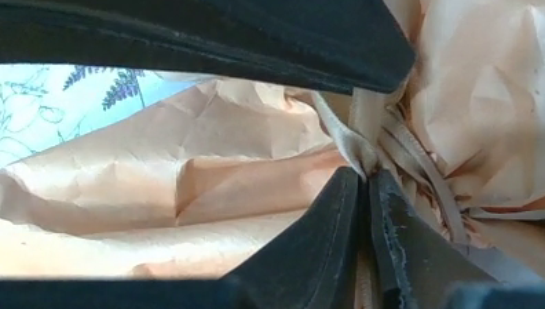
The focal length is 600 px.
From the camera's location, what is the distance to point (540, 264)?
0.150m

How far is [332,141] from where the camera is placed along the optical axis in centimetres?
15.2

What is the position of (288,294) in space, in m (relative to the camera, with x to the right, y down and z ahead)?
(0.002, 0.017, 0.075)

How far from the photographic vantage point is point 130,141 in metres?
0.165

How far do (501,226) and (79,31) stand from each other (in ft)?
0.384

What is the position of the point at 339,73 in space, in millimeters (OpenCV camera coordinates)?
(13, -16, 118)

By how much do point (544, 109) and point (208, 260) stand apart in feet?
0.289

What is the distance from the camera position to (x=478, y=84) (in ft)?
0.442

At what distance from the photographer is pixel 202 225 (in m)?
0.160

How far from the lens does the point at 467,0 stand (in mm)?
123

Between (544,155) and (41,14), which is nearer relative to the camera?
(41,14)

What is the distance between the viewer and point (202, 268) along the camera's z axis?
154 mm

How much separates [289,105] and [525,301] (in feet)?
0.436

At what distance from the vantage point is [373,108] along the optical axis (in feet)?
0.455

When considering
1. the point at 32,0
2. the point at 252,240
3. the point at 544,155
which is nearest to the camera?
the point at 32,0

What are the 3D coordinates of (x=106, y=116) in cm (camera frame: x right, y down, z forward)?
(-5.9, -1.4, 22.9)

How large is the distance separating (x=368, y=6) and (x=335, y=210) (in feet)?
0.144

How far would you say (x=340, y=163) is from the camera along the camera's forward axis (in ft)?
0.508

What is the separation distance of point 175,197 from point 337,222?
2.71 inches

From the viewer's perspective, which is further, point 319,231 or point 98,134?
point 98,134

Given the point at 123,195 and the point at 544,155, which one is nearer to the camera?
the point at 544,155

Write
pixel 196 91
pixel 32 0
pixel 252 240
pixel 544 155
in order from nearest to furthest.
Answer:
pixel 32 0
pixel 544 155
pixel 252 240
pixel 196 91

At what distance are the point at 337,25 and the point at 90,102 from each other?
14.2 centimetres
